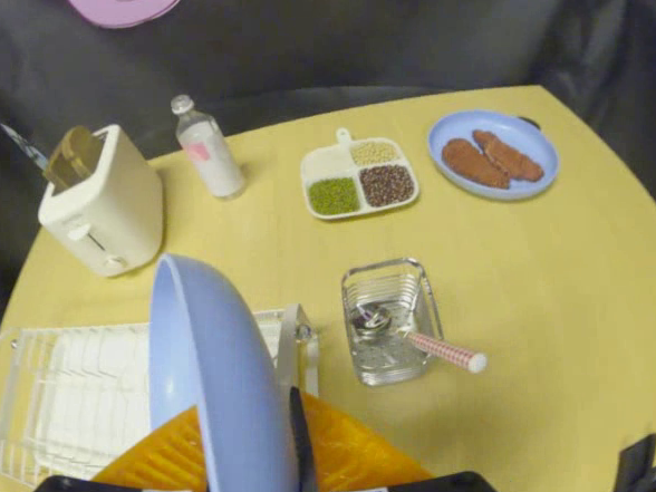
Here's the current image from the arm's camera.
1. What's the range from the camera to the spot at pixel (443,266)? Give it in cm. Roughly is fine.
The camera is 43 cm from the spot at pixel (443,266).
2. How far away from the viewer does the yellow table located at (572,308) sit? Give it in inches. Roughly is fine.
The depth is 14 in.
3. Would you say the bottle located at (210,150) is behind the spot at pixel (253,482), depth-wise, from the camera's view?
Yes
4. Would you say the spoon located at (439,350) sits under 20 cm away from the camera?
No
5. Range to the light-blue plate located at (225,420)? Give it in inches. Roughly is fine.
Around 3 in.
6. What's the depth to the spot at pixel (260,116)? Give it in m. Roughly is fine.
It's 0.80 m away.
